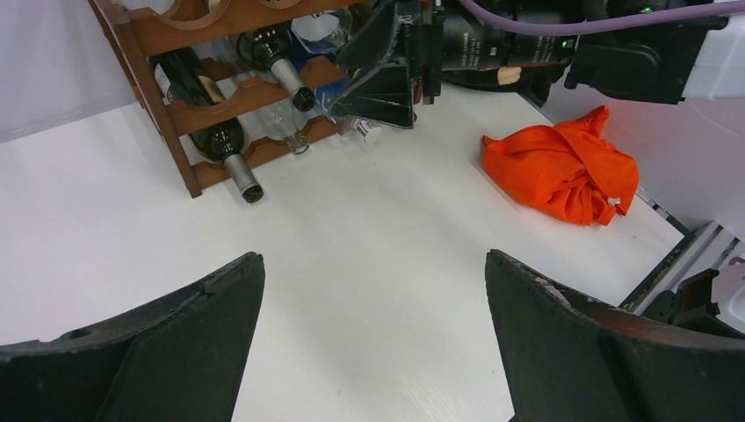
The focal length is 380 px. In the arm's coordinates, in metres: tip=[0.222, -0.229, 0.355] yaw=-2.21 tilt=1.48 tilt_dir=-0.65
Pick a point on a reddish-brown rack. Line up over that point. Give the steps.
Reddish-brown rack: at (143, 32)
Spot straight below the gripper: (336, 397)
Offset right in the picture ≈ -0.201 m
Offset up in the picture ≈ 0.264 m
Picture right, in the arm's axes = (cos(yaw), sin(yaw)) = (cos(-2.21), sin(-2.21)) = (-0.597, -0.803)
Picture up, in the arm's axes = (-sin(yaw), cos(yaw)) = (0.803, -0.597)
Move = offset right × picture right + offset up × picture up = -0.201 × (-0.597, -0.803) + 0.264 × (0.803, -0.597) = (0.332, 0.004) m
Target = tip + move = (0.222, -0.229) + (0.332, 0.004) = (0.554, -0.225) m
Length of the move = √(0.332² + 0.004²) = 0.332 m
Lined up to begin with (within 0.02 m)? 0.332 ≥ 0.02, so no
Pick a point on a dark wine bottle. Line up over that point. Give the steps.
Dark wine bottle: at (264, 43)
Spot straight below the gripper: (336, 397)
Offset right in the picture ≈ -0.115 m
Offset up in the picture ≈ 0.368 m
Picture right, in the arm's axes = (cos(yaw), sin(yaw)) = (cos(-2.21), sin(-2.21)) = (-0.597, -0.803)
Picture up, in the arm's axes = (-sin(yaw), cos(yaw)) = (0.803, -0.597)
Move = offset right × picture right + offset up × picture up = -0.115 × (-0.597, -0.803) + 0.368 × (0.803, -0.597) = (0.364, -0.127) m
Target = tip + move = (0.222, -0.229) + (0.364, -0.127) = (0.586, -0.356) m
Length of the move = √(0.364² + (-0.127)²) = 0.386 m
Lined up to begin with (within 0.02 m)? 0.386 ≥ 0.02, so no
